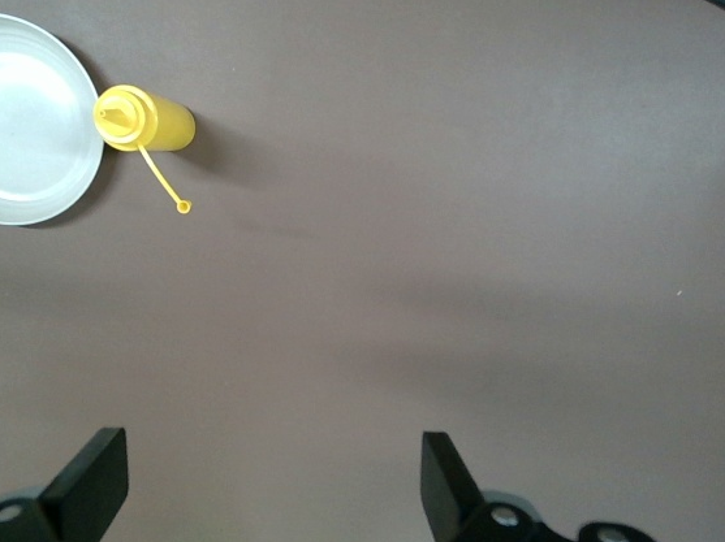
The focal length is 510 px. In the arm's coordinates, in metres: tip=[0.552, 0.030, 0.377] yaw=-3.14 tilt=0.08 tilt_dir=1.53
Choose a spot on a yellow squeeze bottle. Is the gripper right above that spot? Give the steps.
Yellow squeeze bottle: pixel (136, 120)
Going straight down, the gripper lands at: (299, 247)
Gap right in the image ≈ -0.115 m
Gap up in the image ≈ 0.121 m
Image right, in the arm's axes = (cos(yaw), sin(yaw)) = (cos(-3.14), sin(-3.14)) = (-1.000, -0.002)
Image up, in the arm's axes = (-sin(yaw), cos(yaw)) = (0.002, -1.000)
Move = gap right × image right + gap up × image up = -0.115 × (-1.000, -0.002) + 0.121 × (0.002, -1.000) = (0.115, -0.121) m
Goal = tip + move = (0.552, 0.030) + (0.115, -0.121) = (0.667, -0.091) m
Length of the move = √(0.115² + (-0.121)²) = 0.167 m
Lined up (within 0.02 m)? 0.167 ≥ 0.02, so no
